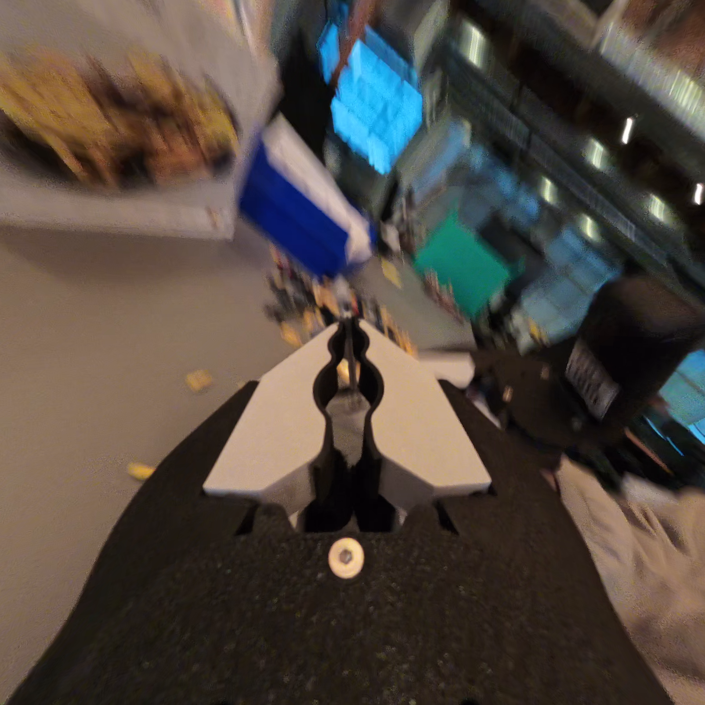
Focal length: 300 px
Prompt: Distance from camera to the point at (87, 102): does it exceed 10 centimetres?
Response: yes

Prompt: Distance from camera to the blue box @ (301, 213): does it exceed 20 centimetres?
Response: yes

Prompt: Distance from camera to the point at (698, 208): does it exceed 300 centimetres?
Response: yes

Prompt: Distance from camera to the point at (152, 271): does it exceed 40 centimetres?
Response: no

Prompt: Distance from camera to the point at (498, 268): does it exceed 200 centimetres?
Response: no

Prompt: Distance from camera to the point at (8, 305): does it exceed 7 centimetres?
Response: yes

